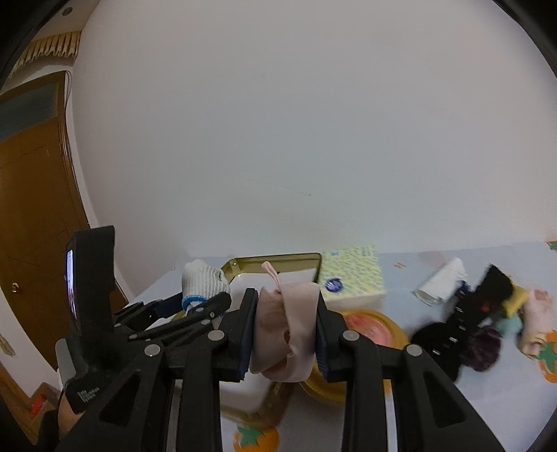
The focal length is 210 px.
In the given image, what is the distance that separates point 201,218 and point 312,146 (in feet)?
1.120

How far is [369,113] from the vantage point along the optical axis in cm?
27.9

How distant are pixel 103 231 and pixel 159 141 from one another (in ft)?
1.671

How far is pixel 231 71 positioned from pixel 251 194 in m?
0.271

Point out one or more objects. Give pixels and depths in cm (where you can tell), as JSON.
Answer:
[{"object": "wooden door", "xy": [31, 209]}, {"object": "round gold lid", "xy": [373, 327], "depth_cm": 18.3}, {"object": "bunched beige cloth pouch", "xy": [289, 327], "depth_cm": 9.1}, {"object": "yellow tissue pack", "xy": [352, 275], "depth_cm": 26.8}, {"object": "tray", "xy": [275, 259]}, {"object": "orange-patterned tablecloth", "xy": [505, 400]}]

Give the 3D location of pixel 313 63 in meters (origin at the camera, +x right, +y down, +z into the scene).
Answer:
(0.055, -0.296, 0.266)

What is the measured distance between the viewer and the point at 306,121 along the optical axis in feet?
1.075

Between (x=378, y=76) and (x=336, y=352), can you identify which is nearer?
(x=336, y=352)

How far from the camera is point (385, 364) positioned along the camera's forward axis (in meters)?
0.063

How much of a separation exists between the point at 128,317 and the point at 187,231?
0.465 metres

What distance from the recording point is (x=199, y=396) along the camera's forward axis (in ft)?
0.151

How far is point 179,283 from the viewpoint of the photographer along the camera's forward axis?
483mm

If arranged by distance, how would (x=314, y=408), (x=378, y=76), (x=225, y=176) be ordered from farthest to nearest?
(x=225, y=176) > (x=378, y=76) > (x=314, y=408)

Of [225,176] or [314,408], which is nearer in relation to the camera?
[314,408]

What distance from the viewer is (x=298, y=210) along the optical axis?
1.368 ft

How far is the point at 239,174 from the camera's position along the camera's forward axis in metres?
0.432

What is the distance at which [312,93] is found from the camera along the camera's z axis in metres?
0.298

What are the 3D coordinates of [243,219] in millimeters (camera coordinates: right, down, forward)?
(-85, -45, 483)
